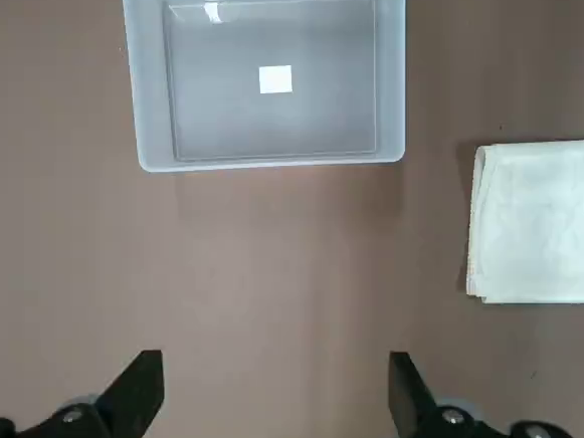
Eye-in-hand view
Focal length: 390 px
Could you estimate how far the box at x=266, y=163 is from the camera? (in centimetres) Leave out the unit. -> 47.8
distance the box at x=266, y=163 and the cloth at x=549, y=221
(in centimetres) Leave out the unit. -> 42.3
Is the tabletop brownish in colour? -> Yes, it is brownish.
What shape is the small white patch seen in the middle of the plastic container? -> Roughly rectangular
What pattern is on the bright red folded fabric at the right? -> The fabric is white, not red, and looks plain.
Find the distance between the cloth at x=549, y=221 and the camera. (in centimetres) Leave out the unit. -> 56.2
